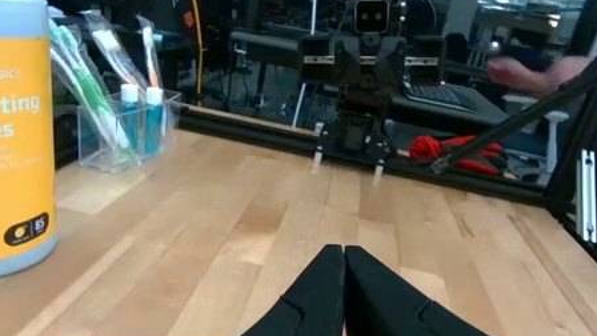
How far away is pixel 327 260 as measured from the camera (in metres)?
0.09

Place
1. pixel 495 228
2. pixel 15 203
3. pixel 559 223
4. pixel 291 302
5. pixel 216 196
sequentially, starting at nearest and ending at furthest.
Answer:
pixel 291 302 → pixel 15 203 → pixel 216 196 → pixel 495 228 → pixel 559 223

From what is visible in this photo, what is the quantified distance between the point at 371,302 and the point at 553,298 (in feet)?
1.63

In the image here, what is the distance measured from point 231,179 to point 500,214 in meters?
0.43

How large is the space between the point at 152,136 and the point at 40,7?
1.022 ft

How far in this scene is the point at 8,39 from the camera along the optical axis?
29.7 centimetres

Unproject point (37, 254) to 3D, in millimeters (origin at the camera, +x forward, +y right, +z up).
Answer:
(366, -224, -74)

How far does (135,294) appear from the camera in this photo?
13.99 inches

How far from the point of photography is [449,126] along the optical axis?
114.6cm

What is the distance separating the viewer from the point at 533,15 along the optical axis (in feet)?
10.96

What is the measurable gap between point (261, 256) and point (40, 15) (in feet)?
0.92

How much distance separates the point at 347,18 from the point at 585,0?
3.59 metres

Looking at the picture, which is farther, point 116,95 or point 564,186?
point 564,186

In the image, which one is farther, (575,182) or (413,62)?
(575,182)

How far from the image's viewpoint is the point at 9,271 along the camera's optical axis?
0.35 meters

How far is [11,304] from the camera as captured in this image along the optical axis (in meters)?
0.32

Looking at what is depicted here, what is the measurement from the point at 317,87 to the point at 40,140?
0.36 meters

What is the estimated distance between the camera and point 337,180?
0.69 meters

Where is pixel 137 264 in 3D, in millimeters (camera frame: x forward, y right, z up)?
(393, -148, -89)

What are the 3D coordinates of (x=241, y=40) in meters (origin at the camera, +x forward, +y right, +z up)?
(1.186, -0.154, 0.344)

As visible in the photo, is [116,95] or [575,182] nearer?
[116,95]

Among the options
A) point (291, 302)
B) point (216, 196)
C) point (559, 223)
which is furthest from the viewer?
point (559, 223)

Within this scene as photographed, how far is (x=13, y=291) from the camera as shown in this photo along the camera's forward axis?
0.33 meters
